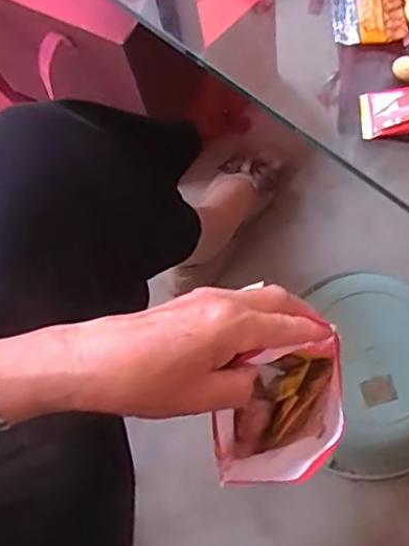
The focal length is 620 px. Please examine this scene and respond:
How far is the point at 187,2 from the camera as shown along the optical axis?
1.689 feet

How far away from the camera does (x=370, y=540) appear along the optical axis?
71.5cm

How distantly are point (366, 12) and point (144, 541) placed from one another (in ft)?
2.009

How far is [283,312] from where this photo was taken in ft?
1.273

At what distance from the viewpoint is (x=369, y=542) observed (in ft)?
2.345

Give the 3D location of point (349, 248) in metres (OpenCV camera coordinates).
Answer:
(0.202, -0.034, 0.844)

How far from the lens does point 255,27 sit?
0.835m

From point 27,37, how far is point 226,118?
35.3cm

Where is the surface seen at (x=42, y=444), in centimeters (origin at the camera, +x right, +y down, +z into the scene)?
(-8.5, 9.1, 37.4)

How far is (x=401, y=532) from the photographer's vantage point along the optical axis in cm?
70.6

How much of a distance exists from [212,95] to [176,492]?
0.524 meters

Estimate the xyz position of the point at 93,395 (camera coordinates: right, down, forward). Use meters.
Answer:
(-0.053, 0.060, 0.340)

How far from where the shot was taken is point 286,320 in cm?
38.1

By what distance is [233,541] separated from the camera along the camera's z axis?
29.52 inches

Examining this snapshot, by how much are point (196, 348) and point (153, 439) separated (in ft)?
1.438

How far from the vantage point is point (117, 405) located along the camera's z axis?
34.4cm
